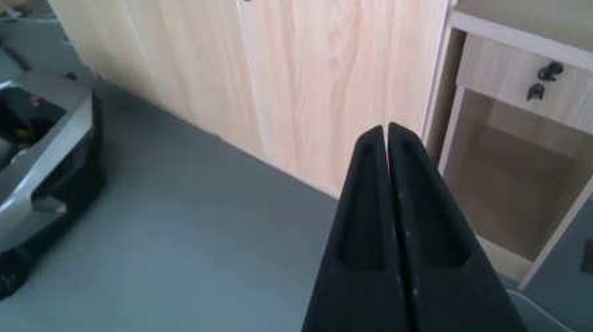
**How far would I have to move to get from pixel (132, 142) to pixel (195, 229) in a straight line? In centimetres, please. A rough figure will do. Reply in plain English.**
Just about 37 cm.

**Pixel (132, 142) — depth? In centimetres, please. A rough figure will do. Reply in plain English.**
130 cm.

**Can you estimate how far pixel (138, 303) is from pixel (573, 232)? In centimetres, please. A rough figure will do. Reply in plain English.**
Somewhere around 105 cm.

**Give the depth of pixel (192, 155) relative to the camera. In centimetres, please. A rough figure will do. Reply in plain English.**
It's 125 cm away.

